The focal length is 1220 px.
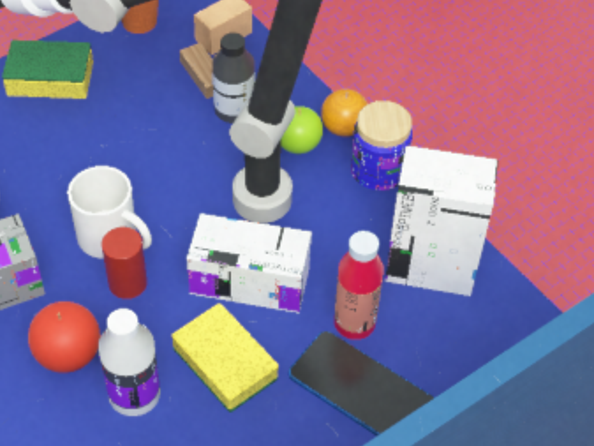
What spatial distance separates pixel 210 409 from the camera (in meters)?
1.319

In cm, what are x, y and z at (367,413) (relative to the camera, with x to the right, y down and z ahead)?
(7.6, 20.5, 131.3)

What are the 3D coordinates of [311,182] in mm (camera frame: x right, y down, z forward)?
(17, -50, 1516)

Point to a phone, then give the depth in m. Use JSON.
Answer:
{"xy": [356, 383], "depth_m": 1.335}

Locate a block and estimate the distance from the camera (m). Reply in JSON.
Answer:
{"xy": [198, 67], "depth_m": 1.600}

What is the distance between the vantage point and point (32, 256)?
4.406ft

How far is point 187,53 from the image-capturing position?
1.615 m

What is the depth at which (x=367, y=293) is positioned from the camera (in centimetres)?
130.7

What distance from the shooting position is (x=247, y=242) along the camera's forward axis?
53.86 inches

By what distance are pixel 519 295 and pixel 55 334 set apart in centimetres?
53.1

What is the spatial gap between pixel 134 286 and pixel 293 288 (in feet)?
0.604

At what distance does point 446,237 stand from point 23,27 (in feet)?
4.982

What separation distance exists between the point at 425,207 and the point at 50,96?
0.562 metres

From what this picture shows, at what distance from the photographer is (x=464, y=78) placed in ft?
8.268

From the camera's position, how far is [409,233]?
53.07 inches

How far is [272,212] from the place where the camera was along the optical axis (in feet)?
4.784
